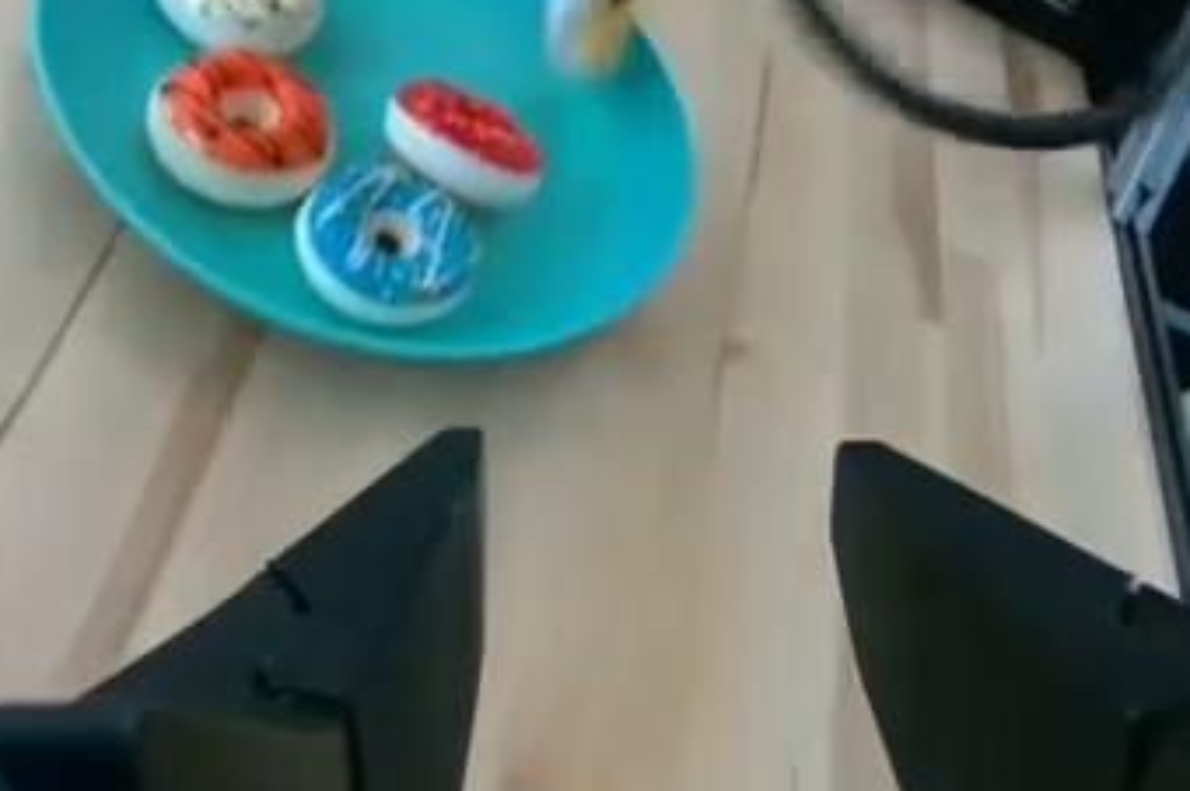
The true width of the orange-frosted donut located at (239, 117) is 47 millimeters.
